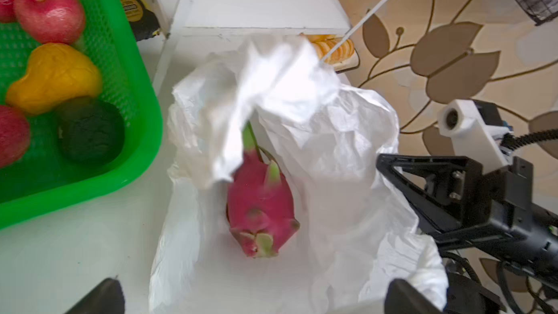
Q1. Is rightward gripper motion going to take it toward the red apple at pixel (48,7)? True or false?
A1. False

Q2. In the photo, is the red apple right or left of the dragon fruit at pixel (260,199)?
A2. Left

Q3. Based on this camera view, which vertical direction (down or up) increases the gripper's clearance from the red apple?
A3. Down

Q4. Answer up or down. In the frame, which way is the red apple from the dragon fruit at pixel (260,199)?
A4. Up

